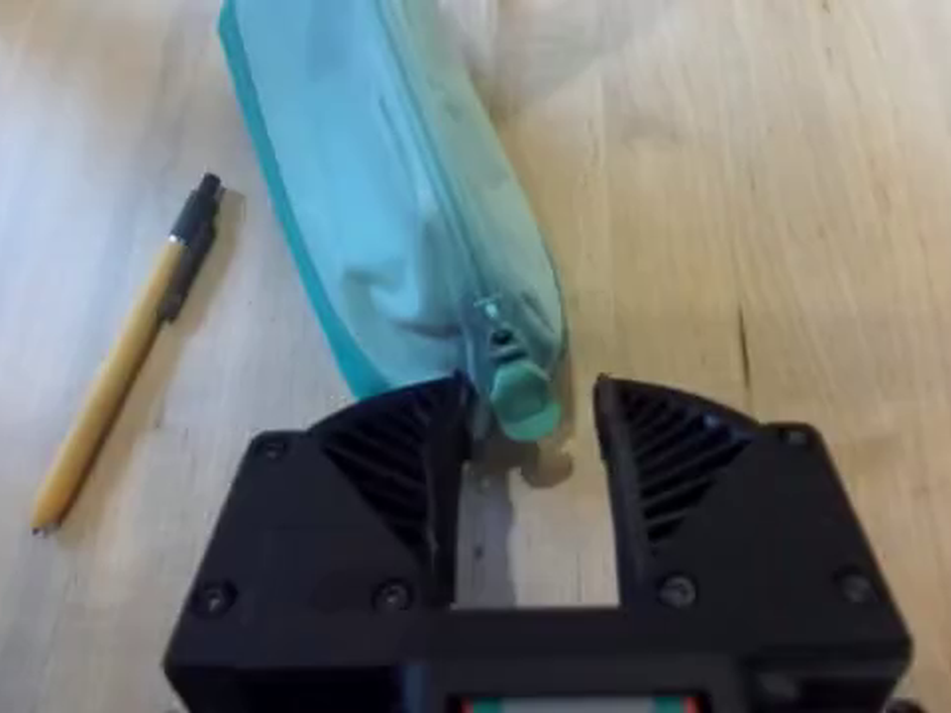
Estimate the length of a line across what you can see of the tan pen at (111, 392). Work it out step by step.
Actual size ≈ 14.6 cm
Edges: (39, 532), (219, 185)
Size in pixels = √((219 − 39)² + (532 − 185)²) = 391 px
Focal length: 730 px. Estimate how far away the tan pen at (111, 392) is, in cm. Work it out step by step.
Distance = focal length × actual size / size in pixels = 730 × 14.6 / 391 = 27.3 cm
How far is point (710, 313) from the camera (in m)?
0.267
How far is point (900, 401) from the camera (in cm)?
24.8
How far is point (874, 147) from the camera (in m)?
0.293
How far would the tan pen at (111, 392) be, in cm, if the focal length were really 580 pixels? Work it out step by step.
Distance = focal length × actual size / size in pixels = 580 × 14.6 / 391 = 21.7 cm
